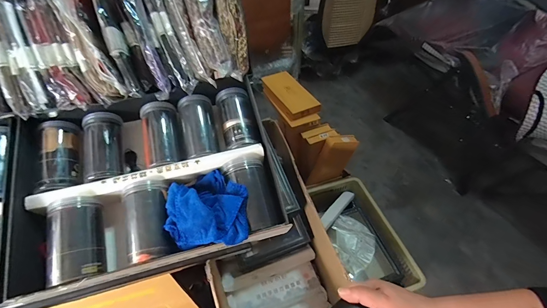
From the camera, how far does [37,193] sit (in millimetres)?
436

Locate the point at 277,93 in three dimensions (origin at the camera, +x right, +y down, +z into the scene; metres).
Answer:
(0.020, -0.276, 1.287)

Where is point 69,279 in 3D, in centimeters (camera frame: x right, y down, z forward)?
(-27.3, 16.7, 37.9)

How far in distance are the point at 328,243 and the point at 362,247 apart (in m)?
0.400

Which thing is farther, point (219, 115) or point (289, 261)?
point (289, 261)

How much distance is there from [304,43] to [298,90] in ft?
3.123

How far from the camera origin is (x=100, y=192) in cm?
44.5

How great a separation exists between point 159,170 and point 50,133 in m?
0.203

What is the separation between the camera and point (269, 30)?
74.03 inches

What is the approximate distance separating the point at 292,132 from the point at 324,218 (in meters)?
0.395

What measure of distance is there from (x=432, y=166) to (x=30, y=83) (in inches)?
73.23

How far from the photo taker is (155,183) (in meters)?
0.452

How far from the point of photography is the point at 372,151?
5.767 ft

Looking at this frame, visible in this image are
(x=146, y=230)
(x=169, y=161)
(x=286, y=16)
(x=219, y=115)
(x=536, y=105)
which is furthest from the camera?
(x=286, y=16)

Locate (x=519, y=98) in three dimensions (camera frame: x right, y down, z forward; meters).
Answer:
(1.059, -0.236, 1.213)

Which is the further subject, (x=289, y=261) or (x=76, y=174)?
(x=289, y=261)

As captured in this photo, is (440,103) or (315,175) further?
(440,103)

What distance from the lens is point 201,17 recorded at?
47.6cm

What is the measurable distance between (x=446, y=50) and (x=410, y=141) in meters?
0.609

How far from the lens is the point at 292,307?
3.062 feet

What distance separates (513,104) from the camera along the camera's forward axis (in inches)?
48.38

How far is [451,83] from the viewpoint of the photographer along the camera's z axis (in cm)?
142.3

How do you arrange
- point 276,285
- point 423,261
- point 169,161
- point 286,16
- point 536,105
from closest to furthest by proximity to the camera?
point 169,161 < point 276,285 < point 536,105 < point 423,261 < point 286,16
